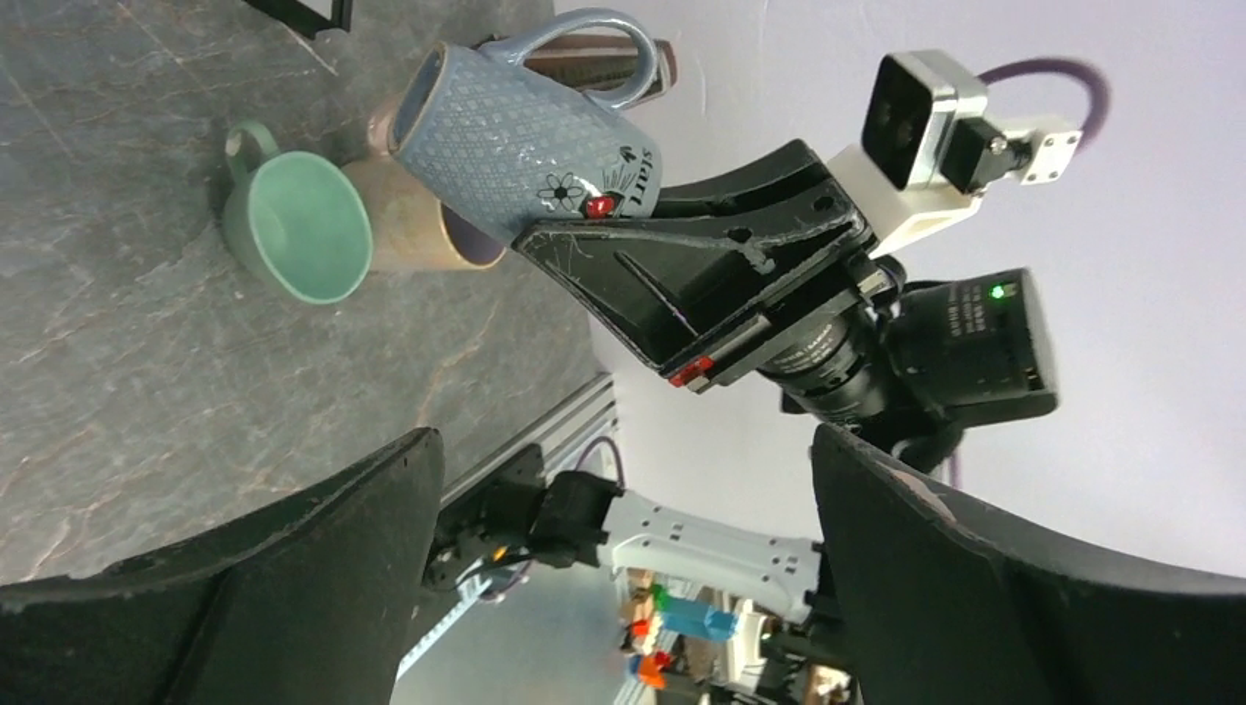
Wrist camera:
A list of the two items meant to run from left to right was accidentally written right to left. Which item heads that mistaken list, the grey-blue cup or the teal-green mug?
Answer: The grey-blue cup.
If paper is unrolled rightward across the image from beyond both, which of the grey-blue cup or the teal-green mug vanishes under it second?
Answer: The grey-blue cup.
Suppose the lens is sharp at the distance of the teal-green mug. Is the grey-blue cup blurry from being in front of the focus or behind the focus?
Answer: In front of the focus.
